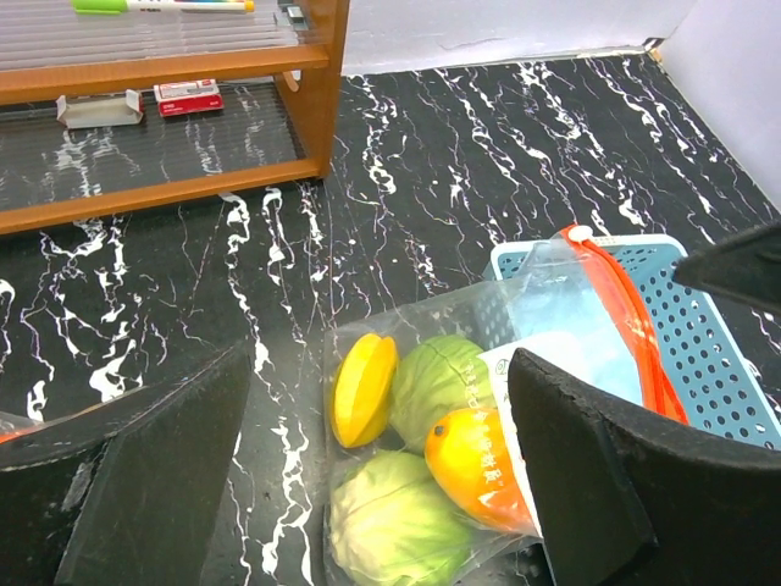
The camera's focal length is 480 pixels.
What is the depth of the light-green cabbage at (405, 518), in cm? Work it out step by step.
Actual size ≈ 8.7 cm
Endpoints: (330, 518), (461, 518)
Apparent size = 461 − 330 = 131 px
Depth = focal length × actual size ÷ apparent size = 480 × 8.7 ÷ 131 = 31.9 cm
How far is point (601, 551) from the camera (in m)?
0.085
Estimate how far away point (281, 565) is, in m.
0.355
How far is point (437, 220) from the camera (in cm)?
53.9
